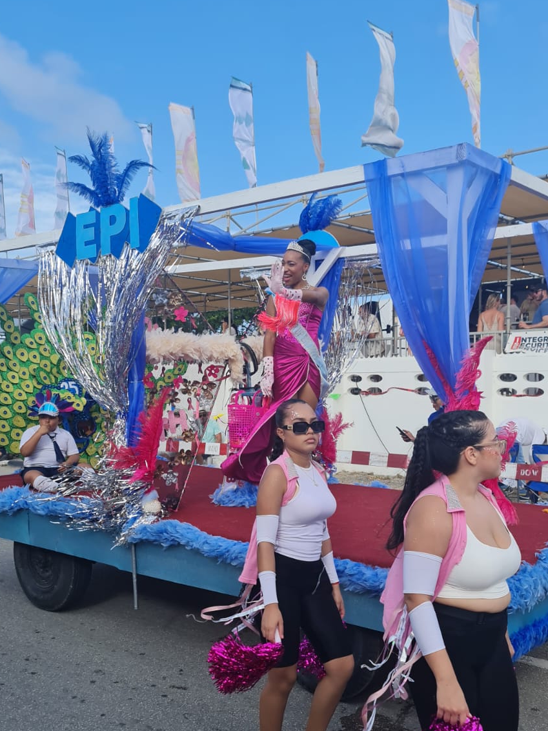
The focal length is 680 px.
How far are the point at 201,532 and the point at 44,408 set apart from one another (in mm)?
2445

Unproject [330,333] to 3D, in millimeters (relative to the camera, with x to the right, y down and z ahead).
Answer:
(556, -314, 6727)

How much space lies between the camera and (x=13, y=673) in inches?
155

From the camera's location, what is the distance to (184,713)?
3.41 m

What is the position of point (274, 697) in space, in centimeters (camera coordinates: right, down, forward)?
(0, 136, 268)

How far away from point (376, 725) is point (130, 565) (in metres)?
1.83

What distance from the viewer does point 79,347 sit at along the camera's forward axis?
4984 mm

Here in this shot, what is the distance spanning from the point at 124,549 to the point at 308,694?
1480mm

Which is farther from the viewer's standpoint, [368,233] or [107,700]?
[368,233]

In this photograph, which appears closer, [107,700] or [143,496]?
[107,700]

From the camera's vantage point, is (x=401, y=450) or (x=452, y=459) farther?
(x=401, y=450)

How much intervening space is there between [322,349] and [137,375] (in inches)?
96.2

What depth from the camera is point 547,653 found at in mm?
4218

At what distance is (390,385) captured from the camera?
442 inches

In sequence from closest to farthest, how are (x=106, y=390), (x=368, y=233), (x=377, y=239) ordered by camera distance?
1. (x=377, y=239)
2. (x=106, y=390)
3. (x=368, y=233)

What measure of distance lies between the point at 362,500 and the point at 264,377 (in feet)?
4.27

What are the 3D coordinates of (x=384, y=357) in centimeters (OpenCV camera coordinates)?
(187, -12, 1147)

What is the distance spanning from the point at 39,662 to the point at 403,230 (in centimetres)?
340

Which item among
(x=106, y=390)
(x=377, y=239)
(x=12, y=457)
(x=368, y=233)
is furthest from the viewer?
(x=368, y=233)

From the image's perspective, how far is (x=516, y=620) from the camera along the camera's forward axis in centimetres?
284

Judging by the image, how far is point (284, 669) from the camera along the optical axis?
2669 mm

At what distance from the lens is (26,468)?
5.60 metres

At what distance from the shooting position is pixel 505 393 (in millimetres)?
10002
